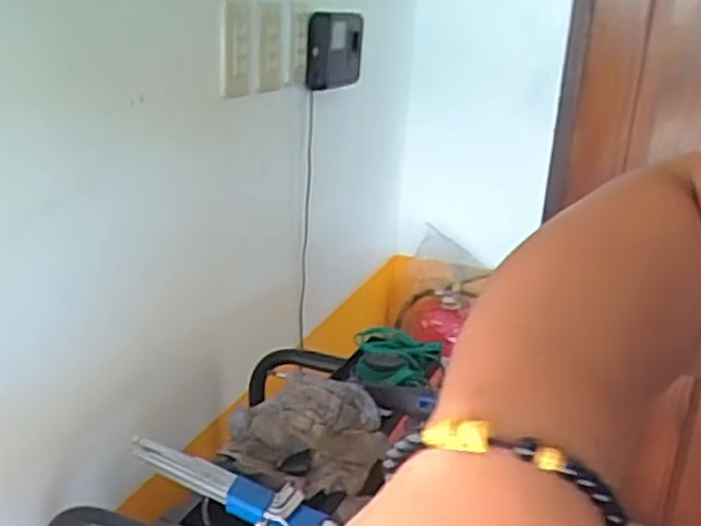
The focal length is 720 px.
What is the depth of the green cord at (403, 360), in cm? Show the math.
Edge pixels: (354, 342), (442, 349)
Real size ≈ 10.4 cm
Size in pixels = √((442 - 354)² + (349 - 342)²) = 88 px
Depth = focal length × real size / size in pixels = 720 × 10.4 / 88 = 85.1 cm
